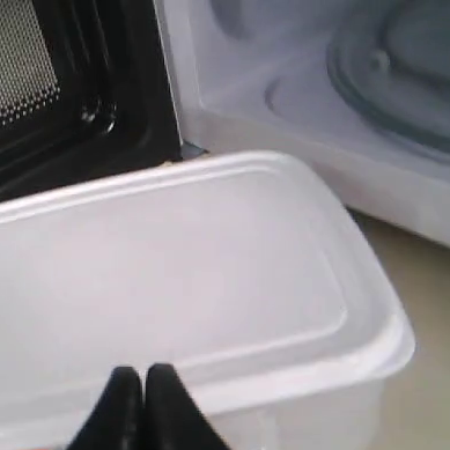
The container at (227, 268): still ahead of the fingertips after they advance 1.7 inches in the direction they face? Yes.
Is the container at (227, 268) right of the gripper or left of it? Right.
